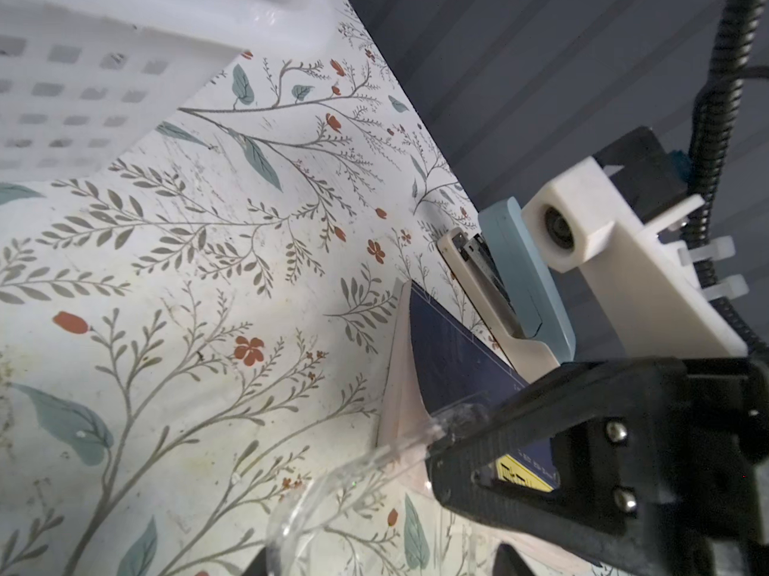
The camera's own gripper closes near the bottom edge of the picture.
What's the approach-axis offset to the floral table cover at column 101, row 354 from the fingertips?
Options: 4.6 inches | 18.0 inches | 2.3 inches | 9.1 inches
2.3 inches
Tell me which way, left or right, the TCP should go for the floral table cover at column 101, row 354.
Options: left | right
left
